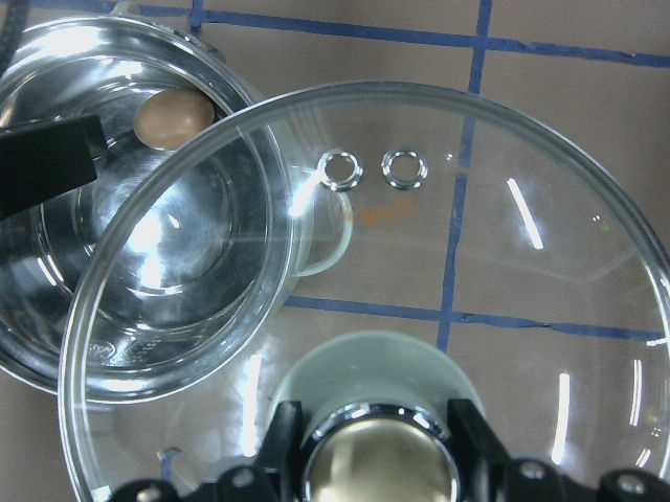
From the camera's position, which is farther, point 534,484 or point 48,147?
point 48,147

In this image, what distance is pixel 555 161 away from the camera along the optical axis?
0.696 ft

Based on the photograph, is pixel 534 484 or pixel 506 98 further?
pixel 506 98

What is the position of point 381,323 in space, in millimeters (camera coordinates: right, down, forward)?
(37, 69, 439)

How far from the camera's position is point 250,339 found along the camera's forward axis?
0.34 meters

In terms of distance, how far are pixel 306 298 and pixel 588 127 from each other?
0.29m

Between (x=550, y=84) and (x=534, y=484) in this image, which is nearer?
(x=534, y=484)

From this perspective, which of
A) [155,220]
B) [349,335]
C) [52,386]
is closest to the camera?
[349,335]

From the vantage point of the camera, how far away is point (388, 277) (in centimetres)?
43.7

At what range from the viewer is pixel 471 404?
0.15 metres

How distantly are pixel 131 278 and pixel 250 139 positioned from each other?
164 mm

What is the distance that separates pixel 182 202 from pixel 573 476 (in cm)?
40.2

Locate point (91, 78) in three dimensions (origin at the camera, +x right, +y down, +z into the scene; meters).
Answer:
(-0.173, -0.117, 0.334)

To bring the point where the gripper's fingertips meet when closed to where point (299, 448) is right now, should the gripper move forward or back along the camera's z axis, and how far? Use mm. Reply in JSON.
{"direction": "back", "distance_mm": 25}

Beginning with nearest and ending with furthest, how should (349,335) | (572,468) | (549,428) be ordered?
(349,335), (572,468), (549,428)

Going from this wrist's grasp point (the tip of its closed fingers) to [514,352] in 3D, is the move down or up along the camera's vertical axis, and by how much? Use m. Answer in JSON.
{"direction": "down", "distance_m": 0.036}

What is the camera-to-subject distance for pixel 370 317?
0.44 m

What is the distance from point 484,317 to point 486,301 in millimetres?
14

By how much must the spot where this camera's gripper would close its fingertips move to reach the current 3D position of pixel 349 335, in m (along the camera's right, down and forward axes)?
(-0.008, -0.030, 0.008)

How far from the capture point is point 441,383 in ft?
0.50

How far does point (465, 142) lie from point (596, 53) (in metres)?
0.14

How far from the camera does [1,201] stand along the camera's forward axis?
177mm

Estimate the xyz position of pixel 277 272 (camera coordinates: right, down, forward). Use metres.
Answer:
(-0.045, 0.018, 0.344)

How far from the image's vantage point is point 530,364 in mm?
444

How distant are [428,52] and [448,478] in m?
0.37

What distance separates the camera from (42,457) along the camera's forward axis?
462 millimetres

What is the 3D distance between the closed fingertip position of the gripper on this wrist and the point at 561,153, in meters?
0.14
